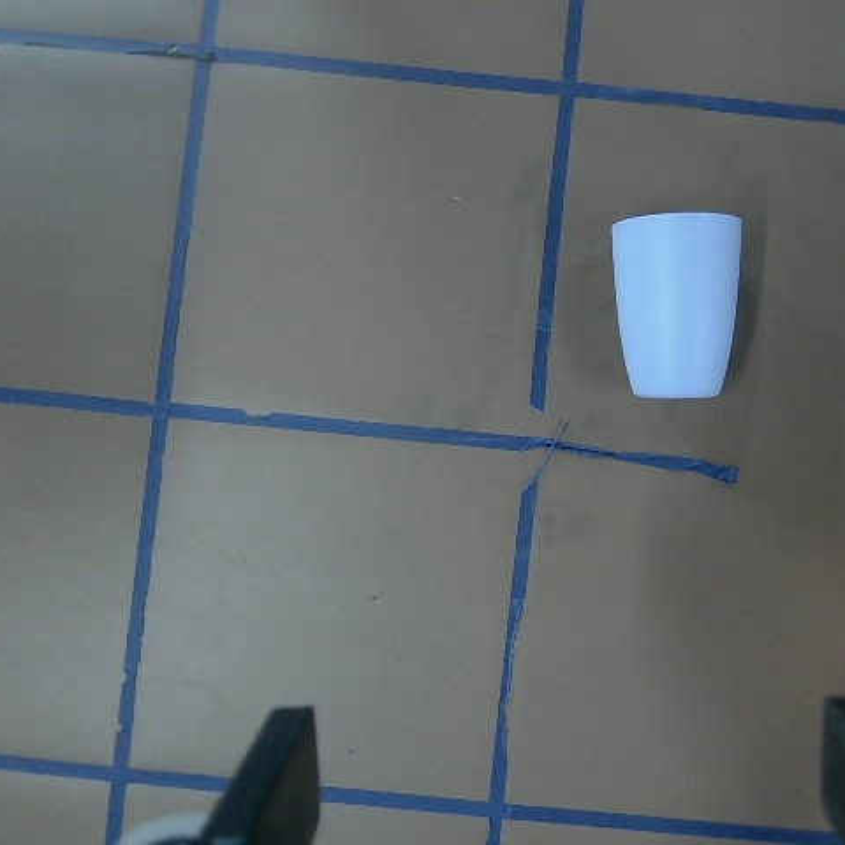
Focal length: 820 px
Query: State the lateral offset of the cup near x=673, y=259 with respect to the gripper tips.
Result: 8.3 cm right.
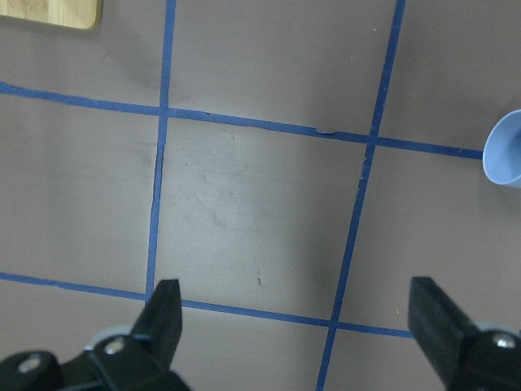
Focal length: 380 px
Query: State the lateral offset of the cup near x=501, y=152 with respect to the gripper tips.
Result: 24.2 cm right.
